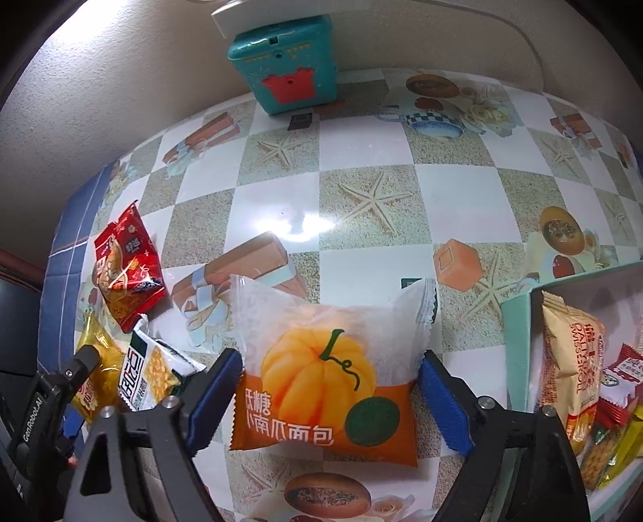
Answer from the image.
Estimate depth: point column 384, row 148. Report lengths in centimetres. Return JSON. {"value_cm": 15.9}
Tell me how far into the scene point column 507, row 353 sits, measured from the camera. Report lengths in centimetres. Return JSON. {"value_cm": 10.7}
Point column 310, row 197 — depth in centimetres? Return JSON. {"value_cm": 15.8}
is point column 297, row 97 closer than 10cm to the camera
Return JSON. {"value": false}
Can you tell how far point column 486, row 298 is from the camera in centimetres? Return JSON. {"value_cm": 12.1}
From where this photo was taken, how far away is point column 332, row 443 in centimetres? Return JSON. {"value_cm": 8.0}
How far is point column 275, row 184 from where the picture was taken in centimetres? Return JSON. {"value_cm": 16.7}
